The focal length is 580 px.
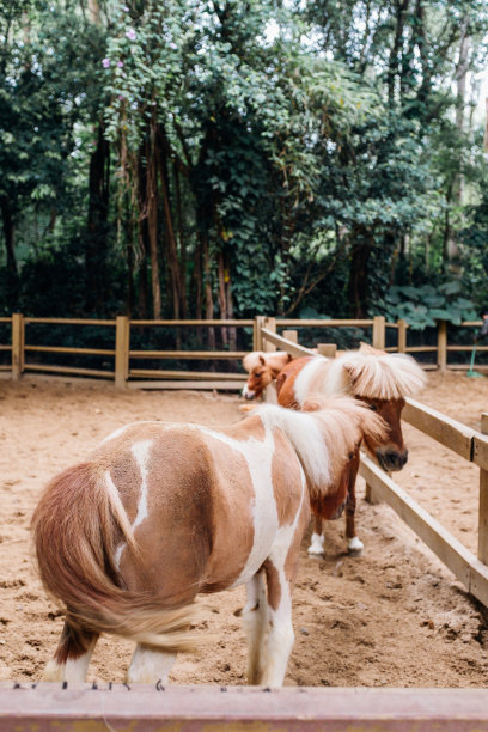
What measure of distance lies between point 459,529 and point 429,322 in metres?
8.70

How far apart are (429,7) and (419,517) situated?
1267 centimetres

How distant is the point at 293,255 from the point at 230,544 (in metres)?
11.2

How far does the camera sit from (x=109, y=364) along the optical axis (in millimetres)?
10500

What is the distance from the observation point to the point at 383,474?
12.8 ft

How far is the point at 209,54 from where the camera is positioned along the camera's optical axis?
28.7 ft

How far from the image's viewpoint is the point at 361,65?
506 inches

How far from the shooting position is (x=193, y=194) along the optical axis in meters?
11.3

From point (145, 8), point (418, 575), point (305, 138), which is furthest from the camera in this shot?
point (305, 138)

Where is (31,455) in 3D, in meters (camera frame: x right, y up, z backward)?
(-2.01, -0.84, -5.50)

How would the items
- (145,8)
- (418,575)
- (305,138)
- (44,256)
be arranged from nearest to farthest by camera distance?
(418,575), (145,8), (305,138), (44,256)

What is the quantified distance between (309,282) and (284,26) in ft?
15.4

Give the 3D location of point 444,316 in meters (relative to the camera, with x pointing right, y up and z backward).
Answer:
(4.15, 1.03, -12.04)

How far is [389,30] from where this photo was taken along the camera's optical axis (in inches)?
495

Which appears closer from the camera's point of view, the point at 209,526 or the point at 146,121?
the point at 209,526

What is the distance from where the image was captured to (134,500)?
149cm

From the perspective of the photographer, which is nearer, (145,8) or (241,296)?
(145,8)

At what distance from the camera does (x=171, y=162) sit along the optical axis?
1095cm

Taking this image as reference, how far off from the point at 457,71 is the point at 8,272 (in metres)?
12.0

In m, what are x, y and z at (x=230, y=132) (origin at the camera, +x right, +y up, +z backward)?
(-0.24, 4.08, -10.16)

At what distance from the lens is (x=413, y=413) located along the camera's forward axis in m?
3.18

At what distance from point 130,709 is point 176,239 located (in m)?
11.0
